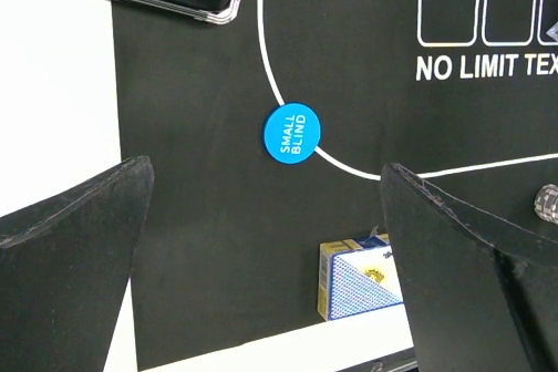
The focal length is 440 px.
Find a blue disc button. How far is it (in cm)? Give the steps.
Pixel: (291, 134)
Edge pixels: (292, 103), (292, 164)
Size in the image = 164 - 103 = 61 px
Real size ≈ 5.1 cm
Depth = focal length × real size / size in the image = 440 × 5.1 / 61 = 36.8 cm
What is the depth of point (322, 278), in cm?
38.6
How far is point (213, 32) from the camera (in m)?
0.325
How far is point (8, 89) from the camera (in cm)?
28.0
